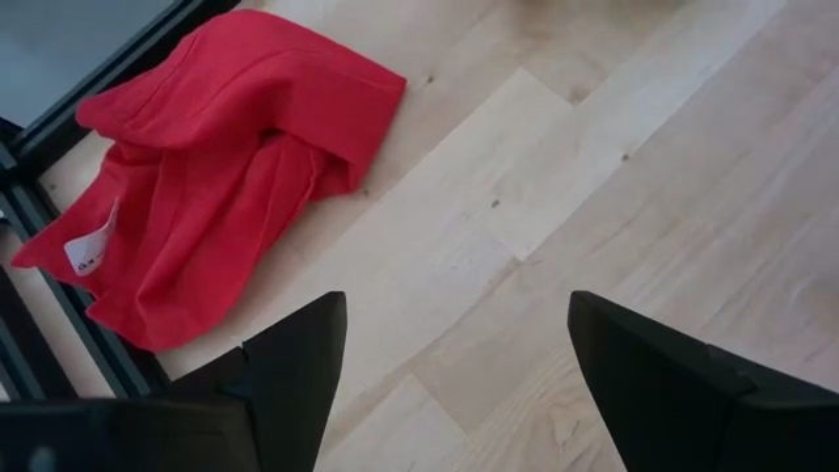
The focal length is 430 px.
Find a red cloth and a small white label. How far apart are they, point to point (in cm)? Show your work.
Red cloth: at (245, 126), depth ≈ 25.8 cm
Small white label: at (85, 248), depth ≈ 25.7 cm
Difference across the image ≈ 12.3 cm
Depth difference = 25.8 − 25.7 = 0.1 cm
Straight-line distance = √(difference across the image² + depth difference²) = √(12.3² + 0.1²) = 12.3 cm
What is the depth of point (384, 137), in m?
0.289
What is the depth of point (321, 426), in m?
0.089
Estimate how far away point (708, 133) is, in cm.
25.7
